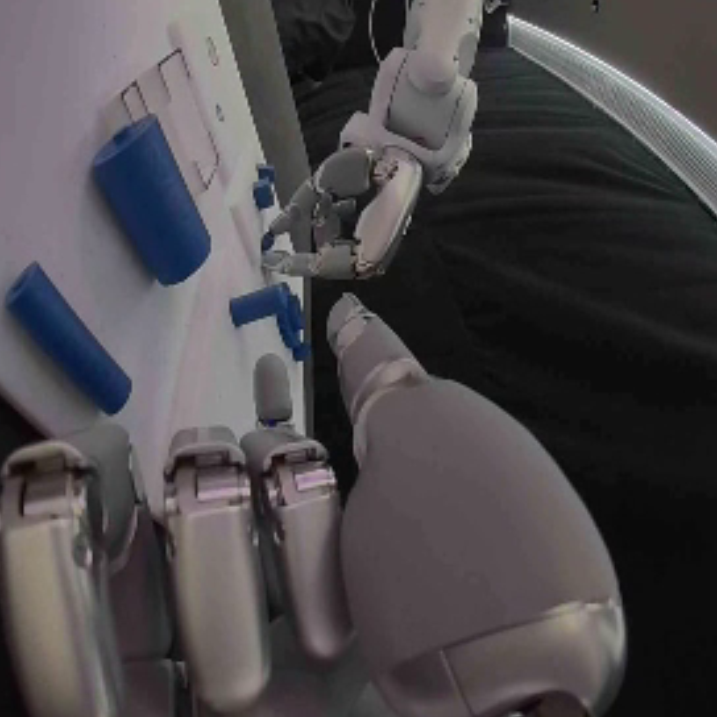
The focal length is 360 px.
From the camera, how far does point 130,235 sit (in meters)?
0.137

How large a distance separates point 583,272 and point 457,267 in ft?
1.221

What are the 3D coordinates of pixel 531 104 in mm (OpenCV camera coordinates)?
(838, -1023, 1452)

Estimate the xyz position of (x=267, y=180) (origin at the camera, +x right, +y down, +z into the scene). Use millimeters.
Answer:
(-91, -142, 329)

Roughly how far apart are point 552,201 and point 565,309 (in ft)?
1.367

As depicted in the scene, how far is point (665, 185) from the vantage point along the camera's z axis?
3.518 feet

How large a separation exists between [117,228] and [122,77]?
0.071 metres

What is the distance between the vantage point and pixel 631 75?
1.320 meters

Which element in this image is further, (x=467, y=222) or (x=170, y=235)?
(x=467, y=222)

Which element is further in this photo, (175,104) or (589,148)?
(589,148)

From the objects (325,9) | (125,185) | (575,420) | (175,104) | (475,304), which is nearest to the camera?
(125,185)

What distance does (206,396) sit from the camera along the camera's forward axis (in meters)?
0.179

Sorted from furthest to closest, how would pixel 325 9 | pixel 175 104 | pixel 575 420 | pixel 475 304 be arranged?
pixel 325 9 > pixel 475 304 > pixel 575 420 > pixel 175 104

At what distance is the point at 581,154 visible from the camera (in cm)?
119.3

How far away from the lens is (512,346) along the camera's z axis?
0.779 metres

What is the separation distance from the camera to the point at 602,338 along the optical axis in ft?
2.458

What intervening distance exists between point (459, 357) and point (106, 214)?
2.439 ft

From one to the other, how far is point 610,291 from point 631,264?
154 millimetres

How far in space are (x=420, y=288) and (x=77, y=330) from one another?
859 millimetres

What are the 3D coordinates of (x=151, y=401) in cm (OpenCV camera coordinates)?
(-9.4, 1.5, 14.3)

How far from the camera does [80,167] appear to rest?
0.111 metres

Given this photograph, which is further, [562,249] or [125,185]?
[562,249]

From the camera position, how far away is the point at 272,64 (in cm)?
54.8
